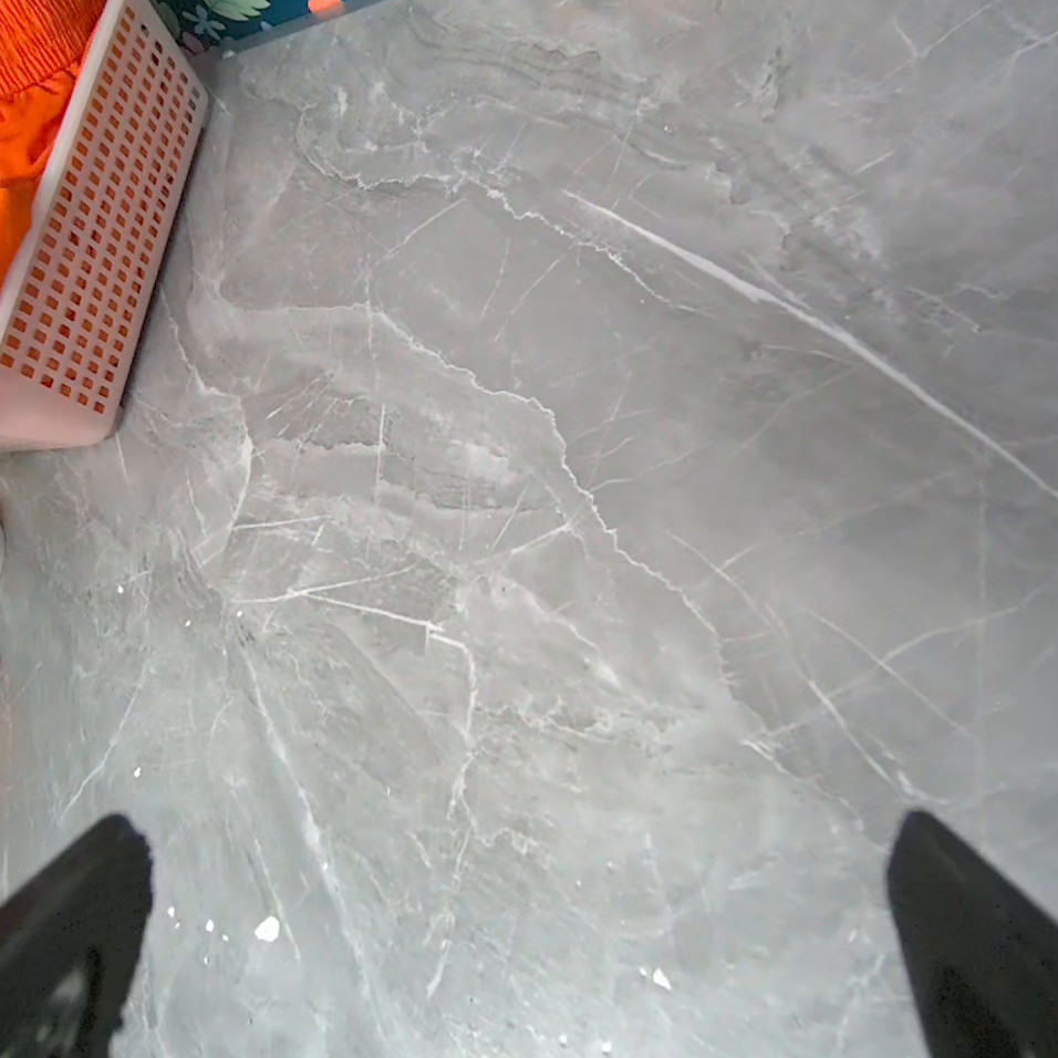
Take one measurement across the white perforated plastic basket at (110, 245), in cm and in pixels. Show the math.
True size ≈ 29.4 cm
Edges: (10, 450), (168, 32)
Size in pixels = √((168 - 10)² + (450 - 32)²) = 447 px
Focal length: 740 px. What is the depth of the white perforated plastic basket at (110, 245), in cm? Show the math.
Distance from the camera = focal length × true size / size in pixels = 740 × 29.4 / 447 = 48.7 cm
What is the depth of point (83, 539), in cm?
48.5
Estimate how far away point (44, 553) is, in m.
0.500
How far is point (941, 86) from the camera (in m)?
0.297
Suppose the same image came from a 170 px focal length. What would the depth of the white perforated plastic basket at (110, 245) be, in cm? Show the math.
Distance from the camera = focal length × true size / size in pixels = 170 × 29.4 / 447 = 11.2 cm
